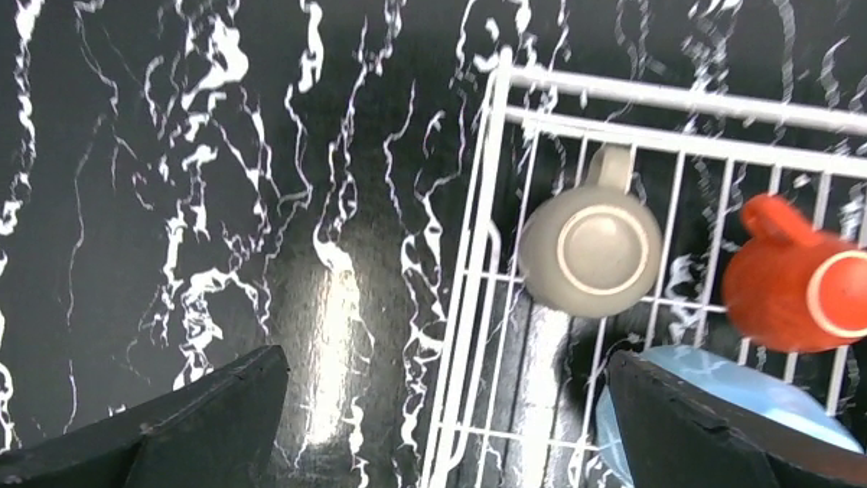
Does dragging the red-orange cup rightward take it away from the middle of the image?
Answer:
yes
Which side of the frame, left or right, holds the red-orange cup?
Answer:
right
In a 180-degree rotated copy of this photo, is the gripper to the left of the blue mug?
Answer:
no
